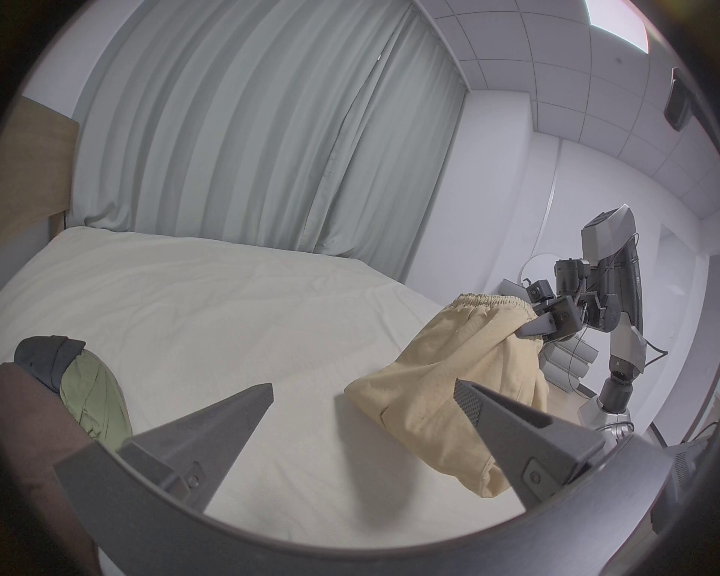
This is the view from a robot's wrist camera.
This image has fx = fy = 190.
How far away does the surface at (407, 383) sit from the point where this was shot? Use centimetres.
Somewhere near 23.0 centimeters.

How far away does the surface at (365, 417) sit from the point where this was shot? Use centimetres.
Somewhere near 27.9 centimeters.

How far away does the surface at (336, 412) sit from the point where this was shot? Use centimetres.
Somewhere near 27.3 centimeters.

